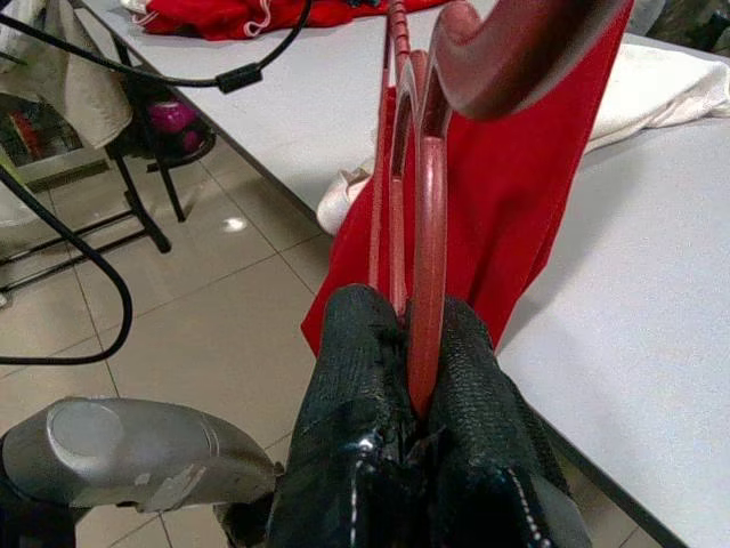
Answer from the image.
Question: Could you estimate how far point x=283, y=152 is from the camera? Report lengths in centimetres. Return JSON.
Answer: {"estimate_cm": 50}

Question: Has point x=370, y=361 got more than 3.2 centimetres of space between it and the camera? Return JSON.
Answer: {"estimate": true}

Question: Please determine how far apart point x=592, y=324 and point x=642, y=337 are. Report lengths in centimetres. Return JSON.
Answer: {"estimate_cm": 3}

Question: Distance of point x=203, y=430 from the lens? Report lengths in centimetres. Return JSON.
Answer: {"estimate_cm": 44}

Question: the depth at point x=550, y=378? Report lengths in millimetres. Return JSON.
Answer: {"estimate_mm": 289}

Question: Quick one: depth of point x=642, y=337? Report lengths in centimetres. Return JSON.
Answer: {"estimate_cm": 31}

